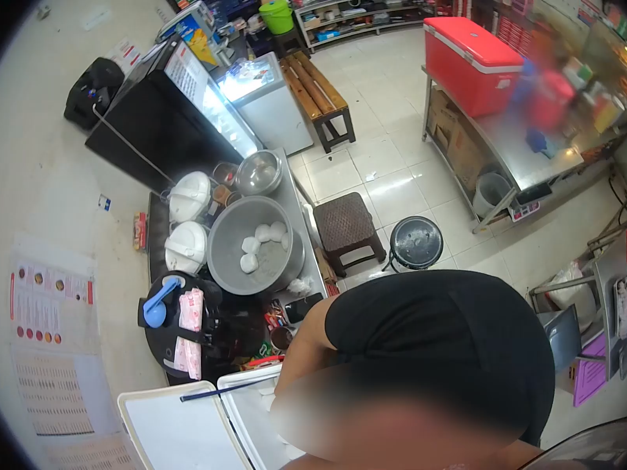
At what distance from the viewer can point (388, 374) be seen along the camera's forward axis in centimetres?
16.1

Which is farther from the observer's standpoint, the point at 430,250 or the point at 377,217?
the point at 377,217

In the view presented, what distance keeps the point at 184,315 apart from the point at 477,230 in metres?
1.65

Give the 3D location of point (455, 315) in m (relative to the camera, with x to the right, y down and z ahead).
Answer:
(0.103, 0.059, 0.148)

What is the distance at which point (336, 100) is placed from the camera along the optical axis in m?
1.60

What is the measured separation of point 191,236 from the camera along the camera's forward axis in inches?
35.05

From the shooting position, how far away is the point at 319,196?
6.088 feet

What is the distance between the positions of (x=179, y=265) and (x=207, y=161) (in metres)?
0.52

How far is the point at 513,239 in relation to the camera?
4.378 feet

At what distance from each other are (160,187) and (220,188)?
1941 mm

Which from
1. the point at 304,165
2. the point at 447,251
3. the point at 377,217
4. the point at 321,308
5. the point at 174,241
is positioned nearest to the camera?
the point at 321,308

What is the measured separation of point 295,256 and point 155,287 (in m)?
0.55

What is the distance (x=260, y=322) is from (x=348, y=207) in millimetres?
723

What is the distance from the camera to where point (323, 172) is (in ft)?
6.32

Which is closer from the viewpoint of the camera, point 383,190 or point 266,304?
point 266,304

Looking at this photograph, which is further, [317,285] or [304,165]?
[304,165]

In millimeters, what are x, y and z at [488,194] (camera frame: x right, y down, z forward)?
(1213, -289, 1345)

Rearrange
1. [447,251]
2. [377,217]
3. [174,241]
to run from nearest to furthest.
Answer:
[174,241]
[447,251]
[377,217]

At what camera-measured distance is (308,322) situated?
0.41 meters

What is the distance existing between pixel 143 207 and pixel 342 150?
1560 millimetres

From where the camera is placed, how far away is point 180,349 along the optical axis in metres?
0.58

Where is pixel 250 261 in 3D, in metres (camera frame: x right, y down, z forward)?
(-0.267, 0.112, 0.999)

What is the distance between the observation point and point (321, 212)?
1.31 metres
